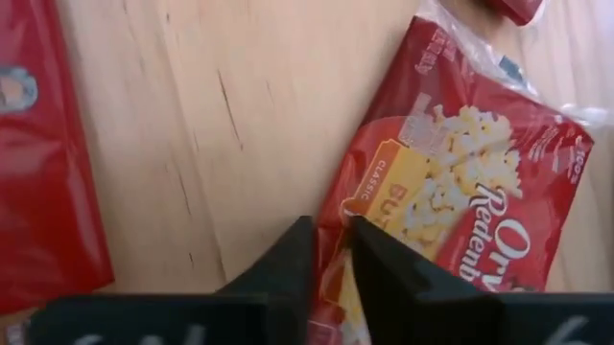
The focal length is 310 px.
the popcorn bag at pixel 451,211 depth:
10.7 centimetres
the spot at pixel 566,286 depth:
15.9 centimetres
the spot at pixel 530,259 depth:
11.5 centimetres
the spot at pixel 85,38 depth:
8.4 centimetres
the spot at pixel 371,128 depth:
10.2 centimetres
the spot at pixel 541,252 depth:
11.6 centimetres
